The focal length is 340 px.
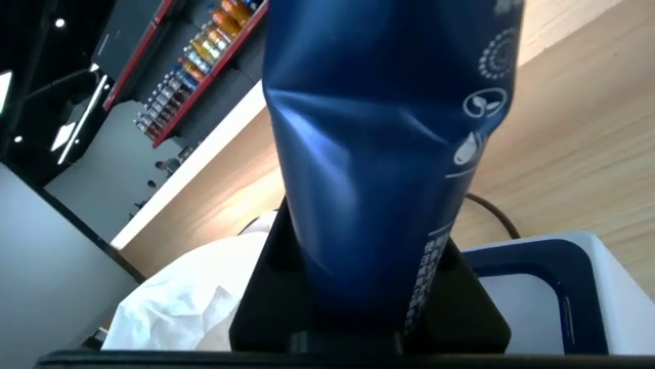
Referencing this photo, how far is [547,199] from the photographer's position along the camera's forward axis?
0.216 meters

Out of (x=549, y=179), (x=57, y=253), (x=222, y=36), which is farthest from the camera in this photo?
(x=222, y=36)

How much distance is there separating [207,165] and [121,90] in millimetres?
2029

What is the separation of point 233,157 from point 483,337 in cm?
43.9

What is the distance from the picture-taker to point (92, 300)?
1.740ft

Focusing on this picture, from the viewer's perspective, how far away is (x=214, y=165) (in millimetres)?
481

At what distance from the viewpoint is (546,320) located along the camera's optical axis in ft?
0.350

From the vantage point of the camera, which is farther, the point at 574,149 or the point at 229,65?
the point at 229,65

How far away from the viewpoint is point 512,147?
0.894 ft

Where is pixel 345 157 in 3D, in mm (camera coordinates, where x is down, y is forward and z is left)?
(-4, 48, -2)

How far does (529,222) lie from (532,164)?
54mm

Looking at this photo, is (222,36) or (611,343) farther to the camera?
(222,36)

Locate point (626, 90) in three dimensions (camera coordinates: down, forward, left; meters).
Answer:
(-0.063, 0.224, -0.199)

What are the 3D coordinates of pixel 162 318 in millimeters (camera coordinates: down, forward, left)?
(137, 341, 170)

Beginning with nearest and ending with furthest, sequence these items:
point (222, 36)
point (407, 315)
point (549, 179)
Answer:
point (407, 315) < point (549, 179) < point (222, 36)

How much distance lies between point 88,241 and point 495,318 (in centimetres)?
57.6

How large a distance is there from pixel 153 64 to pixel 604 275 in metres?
2.353

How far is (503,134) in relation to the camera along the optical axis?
29.2 centimetres

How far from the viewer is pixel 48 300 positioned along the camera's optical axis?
1.812 feet

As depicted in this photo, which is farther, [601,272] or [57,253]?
[57,253]

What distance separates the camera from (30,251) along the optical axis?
521mm

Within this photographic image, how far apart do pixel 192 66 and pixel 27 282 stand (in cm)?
161.3

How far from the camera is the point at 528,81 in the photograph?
31.2 centimetres
